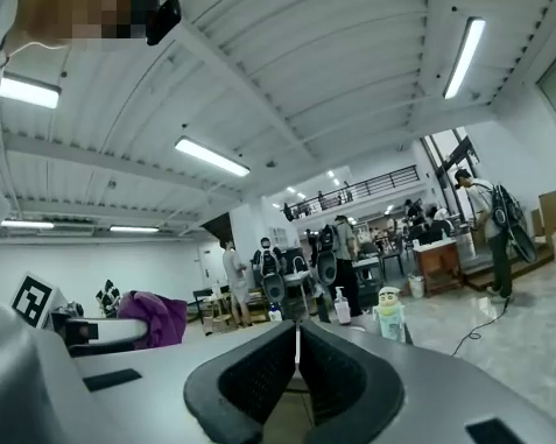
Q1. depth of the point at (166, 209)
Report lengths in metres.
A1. I'd estimate 3.97 m.

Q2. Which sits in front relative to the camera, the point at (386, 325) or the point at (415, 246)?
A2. Should be the point at (386, 325).

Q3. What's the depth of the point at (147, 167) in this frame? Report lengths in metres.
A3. 2.35 m or so.

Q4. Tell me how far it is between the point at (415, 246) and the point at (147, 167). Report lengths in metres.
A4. approx 4.32 m

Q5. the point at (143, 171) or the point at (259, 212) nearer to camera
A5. That's the point at (143, 171).

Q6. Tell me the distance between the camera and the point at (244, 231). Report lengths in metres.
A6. About 4.17 m.

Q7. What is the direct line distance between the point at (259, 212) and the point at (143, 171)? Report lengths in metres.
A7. Close to 2.34 m.

